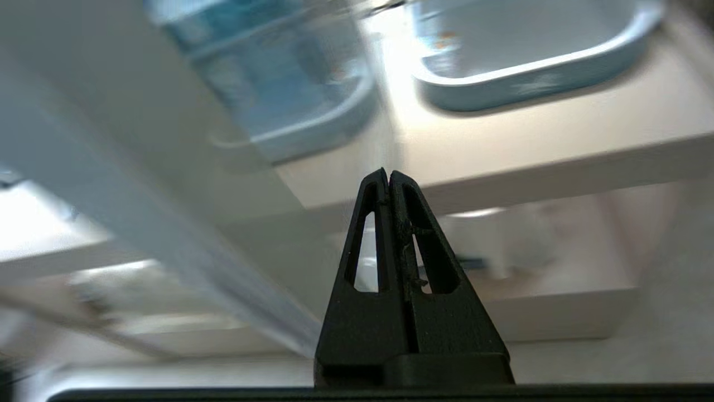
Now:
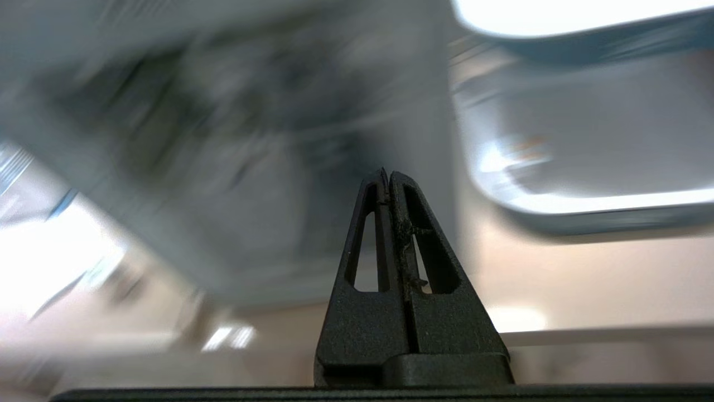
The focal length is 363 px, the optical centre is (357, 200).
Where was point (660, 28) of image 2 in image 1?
out of view
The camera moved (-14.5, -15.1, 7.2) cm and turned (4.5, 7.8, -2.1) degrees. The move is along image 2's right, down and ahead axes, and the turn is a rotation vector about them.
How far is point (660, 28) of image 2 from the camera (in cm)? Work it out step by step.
Match in image 1: out of view, so can't triangulate
Estimated depth ≈ 40.9 cm
